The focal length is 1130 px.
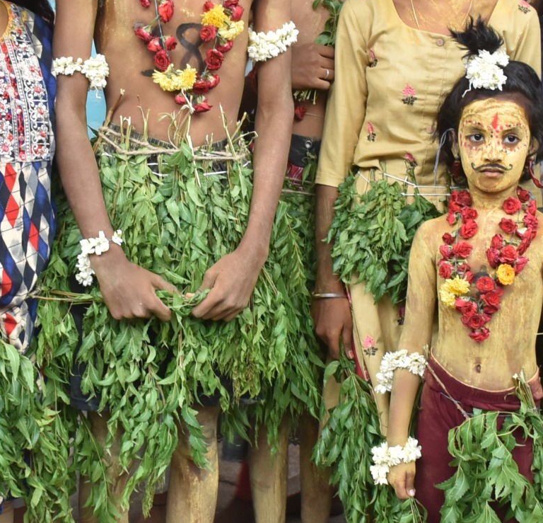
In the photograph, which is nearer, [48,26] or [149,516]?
[48,26]

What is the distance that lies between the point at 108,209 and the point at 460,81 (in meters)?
1.07

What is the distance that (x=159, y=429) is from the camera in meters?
3.13

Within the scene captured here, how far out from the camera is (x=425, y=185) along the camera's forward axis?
3.38m

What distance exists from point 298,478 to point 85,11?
9.08 feet

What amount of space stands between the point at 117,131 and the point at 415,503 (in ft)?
4.44

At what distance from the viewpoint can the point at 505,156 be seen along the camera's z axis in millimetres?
3040

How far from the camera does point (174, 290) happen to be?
3145 millimetres

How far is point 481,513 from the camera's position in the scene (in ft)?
9.87

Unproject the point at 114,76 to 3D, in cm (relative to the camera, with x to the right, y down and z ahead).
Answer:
(-45, -53, 324)

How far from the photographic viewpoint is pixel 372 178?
134 inches

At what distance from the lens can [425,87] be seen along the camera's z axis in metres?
3.35

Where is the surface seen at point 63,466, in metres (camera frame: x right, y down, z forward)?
(-0.56, 0.55, 3.13)

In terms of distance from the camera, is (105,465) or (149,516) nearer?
(105,465)

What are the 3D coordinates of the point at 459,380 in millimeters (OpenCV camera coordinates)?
(522, 330, 3126)

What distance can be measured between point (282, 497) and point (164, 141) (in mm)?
1311

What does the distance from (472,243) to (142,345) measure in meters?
0.95

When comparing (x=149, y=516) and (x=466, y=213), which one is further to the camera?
(x=149, y=516)

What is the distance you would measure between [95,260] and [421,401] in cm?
100

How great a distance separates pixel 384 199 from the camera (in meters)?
3.32

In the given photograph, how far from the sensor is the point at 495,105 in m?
3.06
